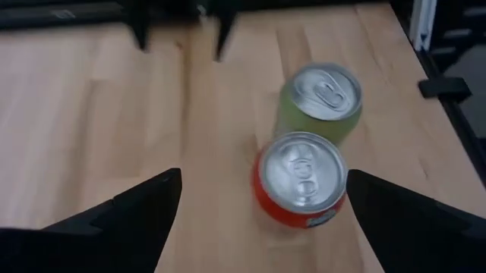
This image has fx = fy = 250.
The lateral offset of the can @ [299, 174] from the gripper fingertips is 2.4 cm right.
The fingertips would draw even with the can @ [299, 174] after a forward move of 4.3 cm.
